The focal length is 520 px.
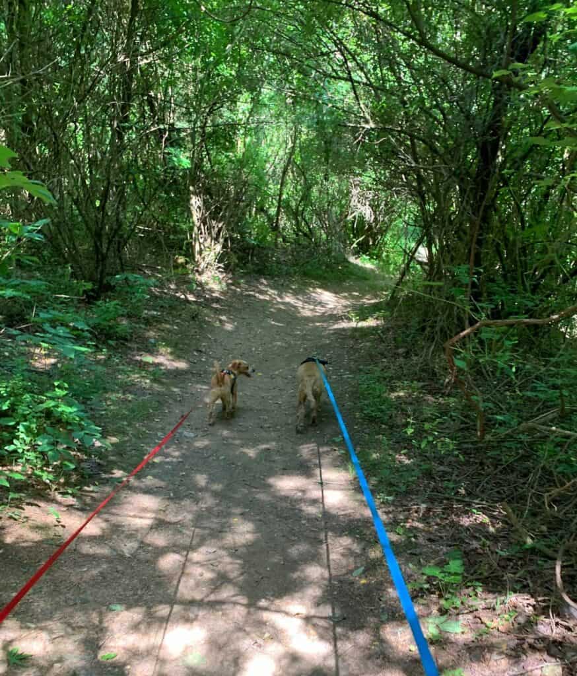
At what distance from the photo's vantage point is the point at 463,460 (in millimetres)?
4656

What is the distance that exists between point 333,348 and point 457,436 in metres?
4.43

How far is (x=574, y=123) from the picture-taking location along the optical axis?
13.0 ft

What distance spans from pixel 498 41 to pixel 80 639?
6664 millimetres

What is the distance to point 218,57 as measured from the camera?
9.79 meters

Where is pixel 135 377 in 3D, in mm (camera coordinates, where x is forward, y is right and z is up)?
(6746, -2000, -514)

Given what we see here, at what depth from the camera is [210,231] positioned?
42.4ft

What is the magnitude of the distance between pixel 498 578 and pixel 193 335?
6.90 meters

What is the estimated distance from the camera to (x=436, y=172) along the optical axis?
7.27 meters

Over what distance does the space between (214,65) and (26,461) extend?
9.07 m

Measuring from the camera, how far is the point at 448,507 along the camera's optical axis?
4023 millimetres

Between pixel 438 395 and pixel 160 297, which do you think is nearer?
pixel 438 395

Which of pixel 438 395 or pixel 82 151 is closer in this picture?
pixel 438 395

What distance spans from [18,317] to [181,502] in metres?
3.81

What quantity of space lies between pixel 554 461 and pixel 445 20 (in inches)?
222

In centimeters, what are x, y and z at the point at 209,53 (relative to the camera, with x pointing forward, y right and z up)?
(977, -150, 540)

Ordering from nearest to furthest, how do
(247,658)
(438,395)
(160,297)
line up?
(247,658) < (438,395) < (160,297)

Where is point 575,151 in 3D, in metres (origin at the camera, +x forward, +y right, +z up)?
(3.70, 2.06, 1.34)

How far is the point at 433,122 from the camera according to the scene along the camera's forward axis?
693 centimetres

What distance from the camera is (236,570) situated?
3.38 meters

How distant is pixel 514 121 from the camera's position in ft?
19.1

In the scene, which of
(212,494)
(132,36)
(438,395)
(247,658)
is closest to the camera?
(247,658)

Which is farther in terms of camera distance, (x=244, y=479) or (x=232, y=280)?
(x=232, y=280)
